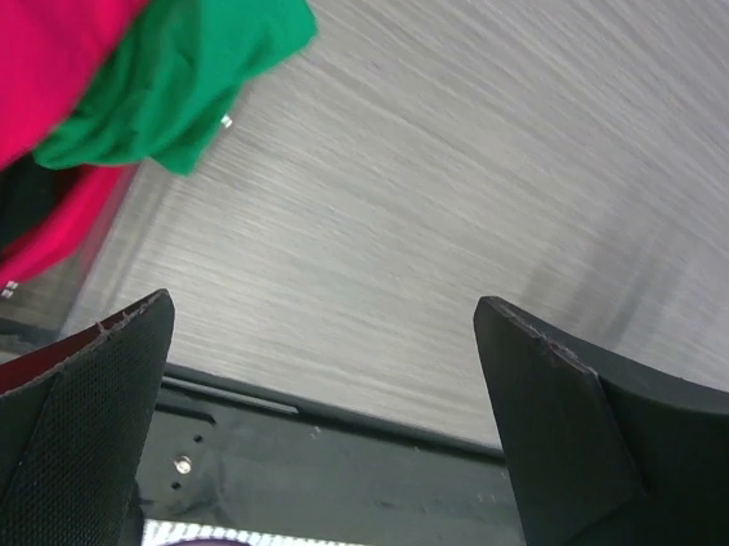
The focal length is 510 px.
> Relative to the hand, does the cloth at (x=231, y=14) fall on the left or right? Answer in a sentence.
To bring the tool in line with the cloth at (x=231, y=14), nudge it left.
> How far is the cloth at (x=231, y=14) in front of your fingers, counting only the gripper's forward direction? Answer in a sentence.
Counting only the direction the gripper points, the cloth at (x=231, y=14) is ahead of the jaw tips by 4.6 in.
